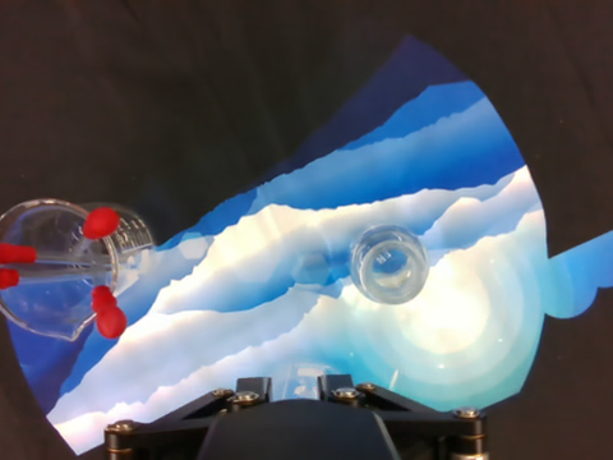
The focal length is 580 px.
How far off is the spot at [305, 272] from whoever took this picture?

It's 386 millimeters away.

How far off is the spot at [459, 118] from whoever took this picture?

It's 375 millimeters away.

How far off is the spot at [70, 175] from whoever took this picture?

It's 387 millimeters away.

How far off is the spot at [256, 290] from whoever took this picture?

It's 388 millimeters away.

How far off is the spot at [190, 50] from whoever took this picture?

It's 378 millimeters away.

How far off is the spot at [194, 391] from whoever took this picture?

It's 395 millimeters away.

